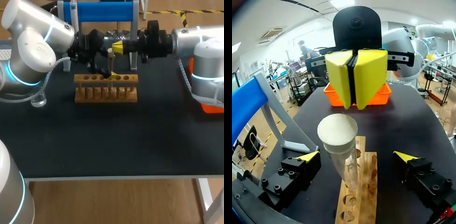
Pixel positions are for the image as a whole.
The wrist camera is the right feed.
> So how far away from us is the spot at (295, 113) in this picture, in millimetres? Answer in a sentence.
Relative to the camera, the spot at (295, 113) sits at a depth of 1953 millimetres.
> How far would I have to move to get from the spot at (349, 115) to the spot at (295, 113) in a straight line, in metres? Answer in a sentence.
The estimated distance from the spot at (295, 113) to the spot at (349, 115) is 1.885 metres.
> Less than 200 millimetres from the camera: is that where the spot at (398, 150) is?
no
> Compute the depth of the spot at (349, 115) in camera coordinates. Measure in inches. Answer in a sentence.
The spot at (349, 115) is at a depth of 16.0 inches.
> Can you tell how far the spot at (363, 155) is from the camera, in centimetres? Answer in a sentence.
The distance between the lens and the spot at (363, 155) is 17.1 centimetres.
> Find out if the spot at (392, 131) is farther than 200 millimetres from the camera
yes
